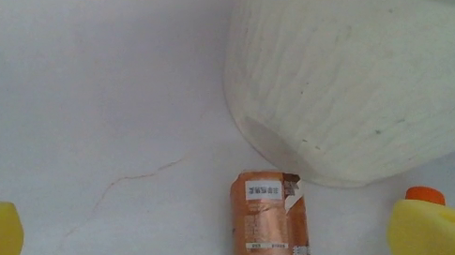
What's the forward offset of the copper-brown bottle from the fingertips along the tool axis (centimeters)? Around 11.8 centimeters to go.
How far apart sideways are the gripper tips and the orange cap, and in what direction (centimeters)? 19.1 centimeters right, roughly.
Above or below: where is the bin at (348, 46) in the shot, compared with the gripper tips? In the shot, the bin at (348, 46) is above the gripper tips.
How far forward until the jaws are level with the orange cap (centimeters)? The orange cap: 17.3 centimeters.
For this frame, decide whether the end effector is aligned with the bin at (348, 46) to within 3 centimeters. no
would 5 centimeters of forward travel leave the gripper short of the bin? yes
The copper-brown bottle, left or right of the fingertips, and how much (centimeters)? Should be 5.0 centimeters right.
